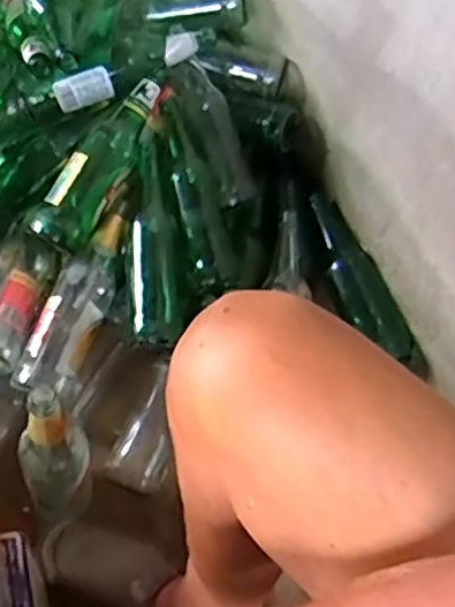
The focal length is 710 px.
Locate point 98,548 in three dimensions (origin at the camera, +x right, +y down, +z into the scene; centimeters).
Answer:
(-14.3, 27.1, 80.7)

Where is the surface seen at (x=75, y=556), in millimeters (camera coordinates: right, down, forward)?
(-168, 280, 807)

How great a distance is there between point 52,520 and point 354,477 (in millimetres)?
568

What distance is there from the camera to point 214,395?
405mm

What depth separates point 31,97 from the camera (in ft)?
3.052

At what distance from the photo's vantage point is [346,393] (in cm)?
40.0

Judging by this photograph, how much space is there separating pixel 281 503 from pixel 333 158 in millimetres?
694

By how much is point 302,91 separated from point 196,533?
709 mm

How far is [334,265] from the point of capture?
970mm

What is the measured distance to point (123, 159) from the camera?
925mm

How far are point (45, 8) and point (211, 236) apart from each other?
1.116ft

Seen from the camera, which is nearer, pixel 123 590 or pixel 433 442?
pixel 433 442

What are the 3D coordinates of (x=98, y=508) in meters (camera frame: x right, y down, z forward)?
(-0.148, 0.234, 0.833)

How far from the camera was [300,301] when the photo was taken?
42.9 cm

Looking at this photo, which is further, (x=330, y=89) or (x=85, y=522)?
(x=330, y=89)

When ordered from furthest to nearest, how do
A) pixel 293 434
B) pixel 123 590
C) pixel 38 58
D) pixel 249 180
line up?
pixel 249 180 > pixel 38 58 > pixel 123 590 > pixel 293 434

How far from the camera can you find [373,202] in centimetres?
94.9

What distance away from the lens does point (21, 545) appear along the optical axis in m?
0.643

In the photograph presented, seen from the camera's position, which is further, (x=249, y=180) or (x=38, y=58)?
(x=249, y=180)

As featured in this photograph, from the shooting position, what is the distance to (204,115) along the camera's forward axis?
1.001m

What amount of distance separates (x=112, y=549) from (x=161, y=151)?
49.7cm

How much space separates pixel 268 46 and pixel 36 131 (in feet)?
1.261

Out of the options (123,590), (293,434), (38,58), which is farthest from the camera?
(38,58)
